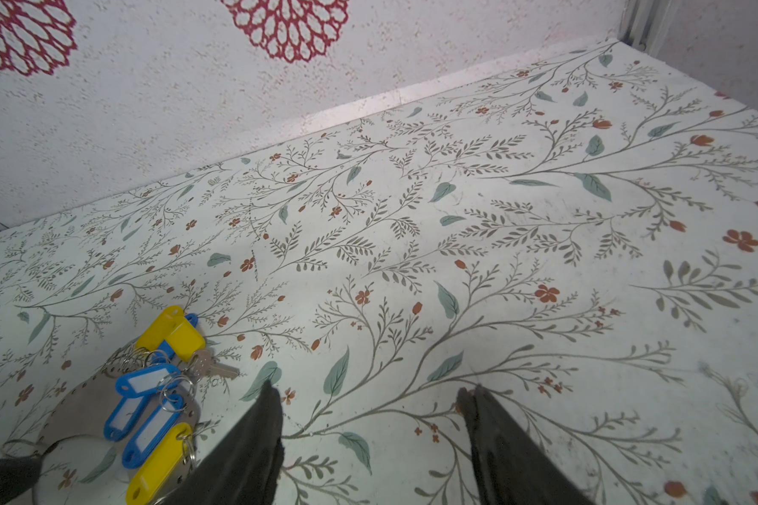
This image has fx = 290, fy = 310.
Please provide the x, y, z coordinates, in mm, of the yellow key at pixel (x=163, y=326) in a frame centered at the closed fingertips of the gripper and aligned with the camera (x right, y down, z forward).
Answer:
(-203, 25, 177)
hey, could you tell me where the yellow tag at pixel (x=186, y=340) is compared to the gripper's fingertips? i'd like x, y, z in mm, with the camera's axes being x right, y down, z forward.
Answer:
(-170, 31, 160)
